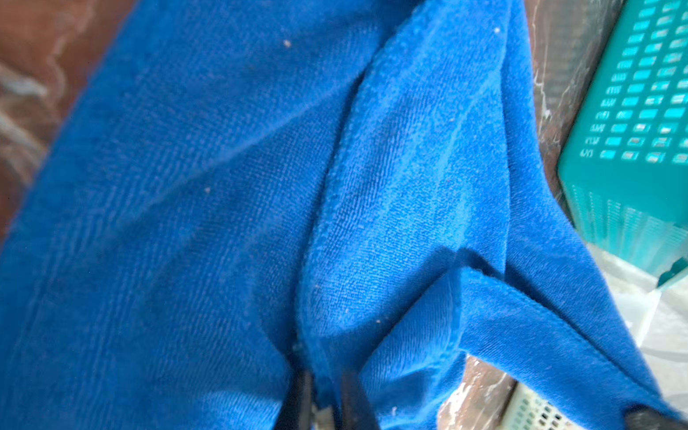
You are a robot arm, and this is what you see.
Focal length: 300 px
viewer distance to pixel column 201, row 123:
6 cm
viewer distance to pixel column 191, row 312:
7 cm
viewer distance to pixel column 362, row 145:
9 cm
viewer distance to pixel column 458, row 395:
29 cm
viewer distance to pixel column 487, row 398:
38 cm
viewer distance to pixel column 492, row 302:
17 cm
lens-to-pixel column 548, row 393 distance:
20 cm
